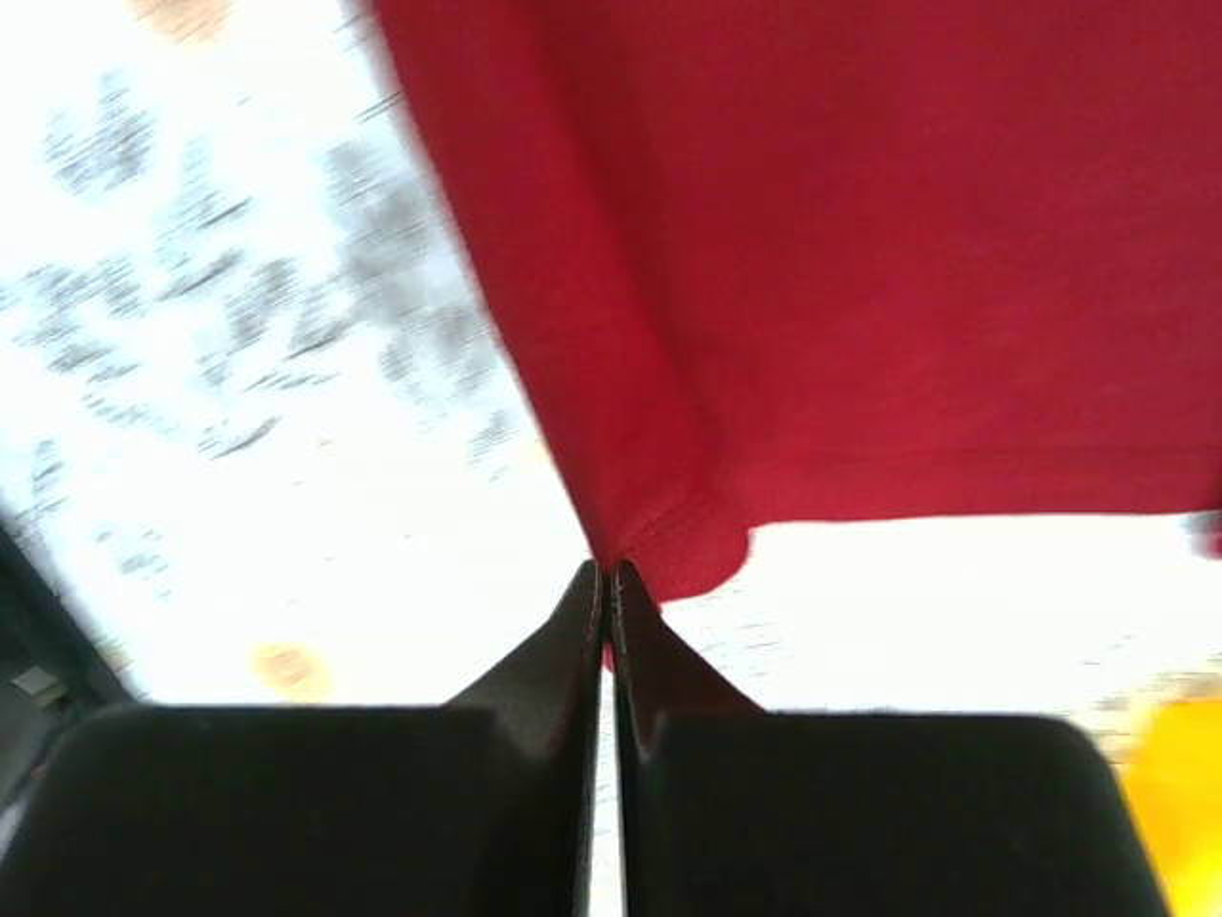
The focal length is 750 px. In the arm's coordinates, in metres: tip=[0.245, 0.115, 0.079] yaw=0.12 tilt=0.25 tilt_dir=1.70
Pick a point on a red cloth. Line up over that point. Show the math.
Red cloth: pixel (860, 249)
Spot straight below the gripper: (608, 395)
Error right in the image ≈ 0.061 m
Error up in the image ≈ 0.041 m
Image right, in the arm's axes = (cos(yaw), sin(yaw)) = (cos(0.12), sin(0.12)) = (0.993, 0.120)
Image up, in the arm's axes = (-sin(yaw), cos(yaw)) = (-0.120, 0.993)
Move = error right × image right + error up × image up = 0.061 × (0.993, 0.120) + 0.041 × (-0.120, 0.993) = (0.056, 0.048) m
Goal = tip + move = (0.245, 0.115) + (0.056, 0.048) = (0.301, 0.163) m
Length of the move = √(0.056² + 0.048²) = 0.074 m
Lined up to begin with (within 0.02 m)? 0.074 ≥ 0.02, so no
